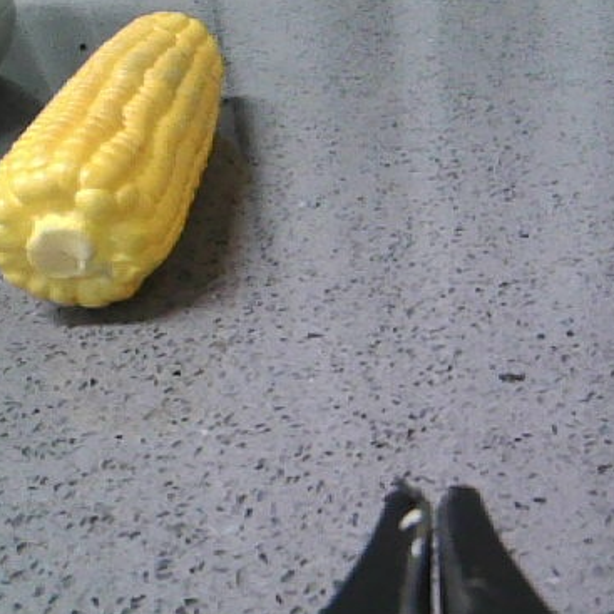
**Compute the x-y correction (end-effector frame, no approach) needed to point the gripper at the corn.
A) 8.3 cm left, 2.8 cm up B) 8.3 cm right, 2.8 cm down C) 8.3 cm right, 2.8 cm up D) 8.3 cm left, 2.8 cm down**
A)

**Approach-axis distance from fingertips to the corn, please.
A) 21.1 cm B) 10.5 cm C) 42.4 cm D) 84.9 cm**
B)

